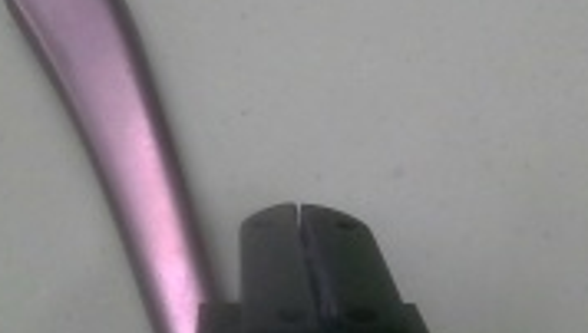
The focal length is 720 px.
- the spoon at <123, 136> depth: 118 mm.
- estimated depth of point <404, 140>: 126 mm.
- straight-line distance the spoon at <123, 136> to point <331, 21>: 43 mm.
